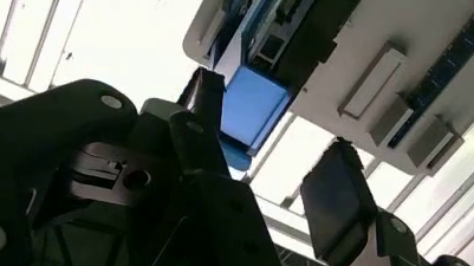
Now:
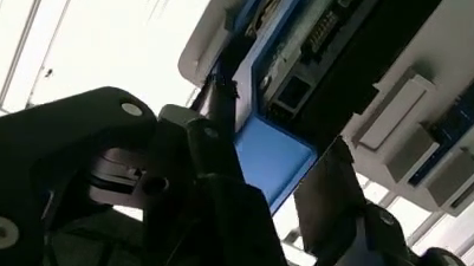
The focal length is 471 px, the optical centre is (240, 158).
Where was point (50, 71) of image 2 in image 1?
[70, 54]
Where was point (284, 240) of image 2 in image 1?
[280, 205]
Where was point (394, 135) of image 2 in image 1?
[374, 104]
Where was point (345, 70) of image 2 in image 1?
[310, 28]
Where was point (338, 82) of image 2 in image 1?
[305, 37]
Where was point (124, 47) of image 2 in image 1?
[135, 31]
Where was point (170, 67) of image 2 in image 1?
[176, 48]
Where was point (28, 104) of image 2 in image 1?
[51, 84]
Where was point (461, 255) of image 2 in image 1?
[442, 217]
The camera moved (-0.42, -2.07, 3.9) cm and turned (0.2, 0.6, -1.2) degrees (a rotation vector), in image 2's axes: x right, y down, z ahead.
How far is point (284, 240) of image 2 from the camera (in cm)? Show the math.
In image 1: (280, 205)
Lens distortion: small
Corrected for the turn = (280, 205) rotated by (-0.2, -0.6, 1.2) degrees = (274, 207)
Shift in y = 207 - 240 = -33 px
Pixels from centre = 207 - 158 = 49 px
Depth = (focal length · move down - pixels from centre · move ahead) / shift = (471 · (-2.07) - 49 · 3.9) / (-33) = (-974.97 - 191.1) / (-33) = -1166.07 / (-33) = 35.3 cm
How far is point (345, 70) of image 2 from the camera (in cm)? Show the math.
In image 1: (310, 28)
Lens distortion: small
Corrected for the turn = (310, 28) rotated by (-0.2, -0.6, 1.2) degrees = (308, 31)
Shift in y = 31 - 70 = -39 px
Pixels from centre = 31 - 158 = -127 px
Depth = (focal length · move down - pixels from centre · move ahead) / shift = (471 · (-2.07) - (-127) · 3.9) / (-39) = (-974.97 - (-495.3)) / (-39) = -479.67 / (-39) = 12.3 cm
